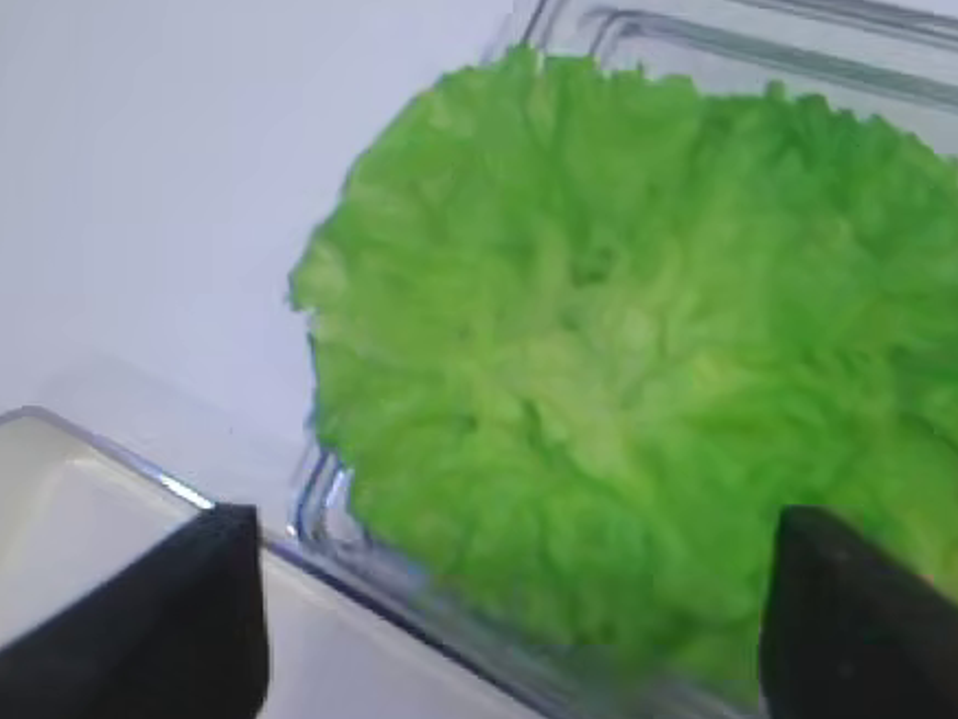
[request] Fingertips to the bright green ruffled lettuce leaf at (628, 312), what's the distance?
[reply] ~0.104 m
